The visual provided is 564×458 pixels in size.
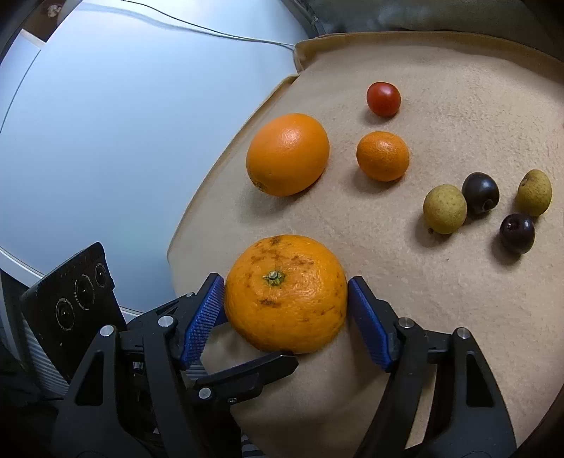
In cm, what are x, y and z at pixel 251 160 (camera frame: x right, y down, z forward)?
(-2.5, -5.1, 16.8)

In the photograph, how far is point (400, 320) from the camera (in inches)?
2.89

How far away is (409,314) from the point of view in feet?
0.32

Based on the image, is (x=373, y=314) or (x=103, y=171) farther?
(x=103, y=171)

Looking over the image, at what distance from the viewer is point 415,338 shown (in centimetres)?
6.1

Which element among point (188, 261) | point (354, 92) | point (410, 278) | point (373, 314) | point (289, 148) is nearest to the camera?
point (373, 314)

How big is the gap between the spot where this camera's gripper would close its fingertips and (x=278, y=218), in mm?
75

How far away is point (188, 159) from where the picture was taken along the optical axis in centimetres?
28.1

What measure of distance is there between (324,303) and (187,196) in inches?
10.80

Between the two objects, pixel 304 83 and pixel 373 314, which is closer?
pixel 373 314

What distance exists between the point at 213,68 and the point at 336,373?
1.173 ft

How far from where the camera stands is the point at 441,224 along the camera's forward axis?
0.301ft

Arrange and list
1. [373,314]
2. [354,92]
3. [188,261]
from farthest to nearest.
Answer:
[188,261], [354,92], [373,314]

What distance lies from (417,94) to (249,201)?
0.20 m

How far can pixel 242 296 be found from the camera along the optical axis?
0.358 feet

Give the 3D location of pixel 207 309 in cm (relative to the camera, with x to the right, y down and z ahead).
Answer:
(-3.6, 4.1, 9.2)

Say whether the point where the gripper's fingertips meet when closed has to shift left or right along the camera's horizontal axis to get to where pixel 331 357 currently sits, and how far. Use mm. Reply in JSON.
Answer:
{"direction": "right", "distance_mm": 28}

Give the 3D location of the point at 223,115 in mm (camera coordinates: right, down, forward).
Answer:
(-87, -157, 278)

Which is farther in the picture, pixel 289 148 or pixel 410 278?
pixel 289 148

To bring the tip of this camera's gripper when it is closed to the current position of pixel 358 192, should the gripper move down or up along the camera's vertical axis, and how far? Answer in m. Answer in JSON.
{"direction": "up", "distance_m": 0.059}

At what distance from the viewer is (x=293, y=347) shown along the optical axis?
0.10 metres

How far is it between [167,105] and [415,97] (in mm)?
289

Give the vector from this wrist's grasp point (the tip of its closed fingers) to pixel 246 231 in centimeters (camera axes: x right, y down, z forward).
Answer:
(-3.8, -2.8, 8.3)

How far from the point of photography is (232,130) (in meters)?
0.30

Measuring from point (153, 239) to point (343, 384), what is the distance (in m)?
0.32

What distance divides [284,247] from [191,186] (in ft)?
0.78

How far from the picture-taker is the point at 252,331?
0.341ft
